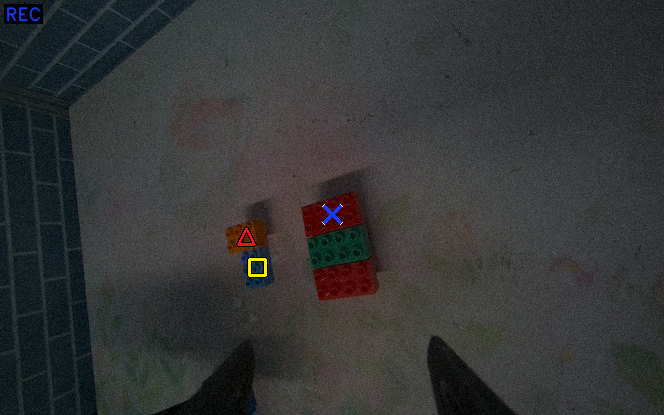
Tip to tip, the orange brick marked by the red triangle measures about 5.2 cm.
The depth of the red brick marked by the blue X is 24.5 cm.
